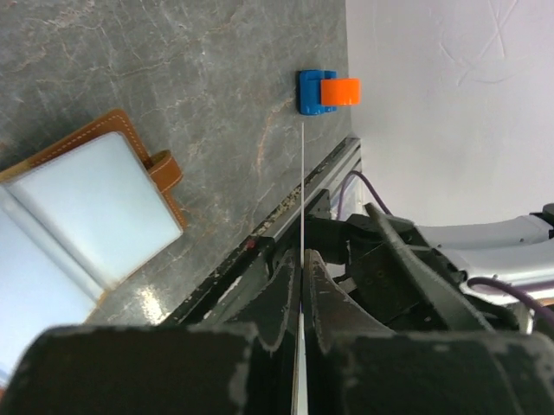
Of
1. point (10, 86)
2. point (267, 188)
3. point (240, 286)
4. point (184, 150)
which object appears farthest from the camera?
point (267, 188)

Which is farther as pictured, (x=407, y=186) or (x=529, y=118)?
(x=407, y=186)

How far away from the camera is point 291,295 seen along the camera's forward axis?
9.4cm

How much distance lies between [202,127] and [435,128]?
1.663 feet

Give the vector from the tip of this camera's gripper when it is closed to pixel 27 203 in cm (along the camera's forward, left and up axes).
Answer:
(5.8, 14.1, 2.1)

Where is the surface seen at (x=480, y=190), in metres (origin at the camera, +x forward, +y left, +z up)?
(0.700, -0.398, 0.033)

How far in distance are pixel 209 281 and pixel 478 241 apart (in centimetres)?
32.9

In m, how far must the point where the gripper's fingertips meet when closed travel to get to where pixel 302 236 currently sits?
0.37

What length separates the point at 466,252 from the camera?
0.41 metres

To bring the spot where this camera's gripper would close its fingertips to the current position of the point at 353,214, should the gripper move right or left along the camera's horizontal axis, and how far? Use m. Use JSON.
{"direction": "right", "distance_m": 0.096}

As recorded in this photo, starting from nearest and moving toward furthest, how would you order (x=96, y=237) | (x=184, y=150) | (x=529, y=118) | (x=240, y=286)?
(x=96, y=237) → (x=184, y=150) → (x=240, y=286) → (x=529, y=118)

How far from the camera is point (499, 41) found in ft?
1.86

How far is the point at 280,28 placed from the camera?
438 millimetres

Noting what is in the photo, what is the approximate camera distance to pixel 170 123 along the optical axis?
303 millimetres

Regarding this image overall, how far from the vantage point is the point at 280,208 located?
1.607ft

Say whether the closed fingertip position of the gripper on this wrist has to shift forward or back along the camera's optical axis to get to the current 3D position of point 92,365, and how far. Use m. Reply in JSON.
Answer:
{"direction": "back", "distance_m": 0.116}

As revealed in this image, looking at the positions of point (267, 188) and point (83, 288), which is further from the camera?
point (267, 188)

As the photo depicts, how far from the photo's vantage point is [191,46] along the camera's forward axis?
1.030 feet

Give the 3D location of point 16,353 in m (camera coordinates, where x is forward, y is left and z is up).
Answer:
(0.212, 0.140, -0.079)

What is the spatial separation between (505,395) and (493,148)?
738 millimetres

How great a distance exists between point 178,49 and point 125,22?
51mm

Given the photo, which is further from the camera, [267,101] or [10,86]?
[267,101]

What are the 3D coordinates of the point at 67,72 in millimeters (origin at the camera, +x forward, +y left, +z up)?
(228, 122, 79)

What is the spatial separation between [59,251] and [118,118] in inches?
3.34

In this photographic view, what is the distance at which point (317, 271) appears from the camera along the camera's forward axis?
111 mm

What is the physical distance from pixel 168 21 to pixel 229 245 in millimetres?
212

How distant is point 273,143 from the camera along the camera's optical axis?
453 mm
